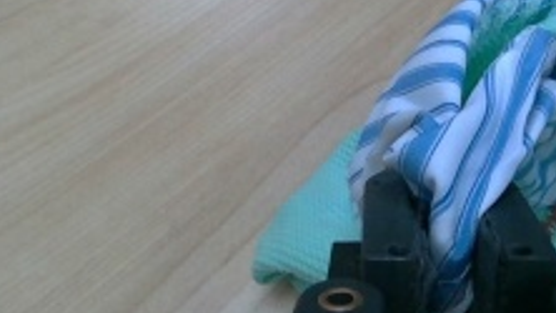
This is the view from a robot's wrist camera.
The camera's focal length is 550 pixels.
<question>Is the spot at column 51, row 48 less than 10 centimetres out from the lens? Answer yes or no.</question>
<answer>no</answer>
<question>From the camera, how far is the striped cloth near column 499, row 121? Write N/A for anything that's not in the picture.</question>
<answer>approx. 8.4 centimetres</answer>
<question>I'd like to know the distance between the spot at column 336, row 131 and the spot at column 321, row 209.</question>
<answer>approx. 3.8 centimetres</answer>
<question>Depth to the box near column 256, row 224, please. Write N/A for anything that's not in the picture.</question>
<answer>N/A</answer>
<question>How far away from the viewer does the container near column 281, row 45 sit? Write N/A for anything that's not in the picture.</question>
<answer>N/A</answer>
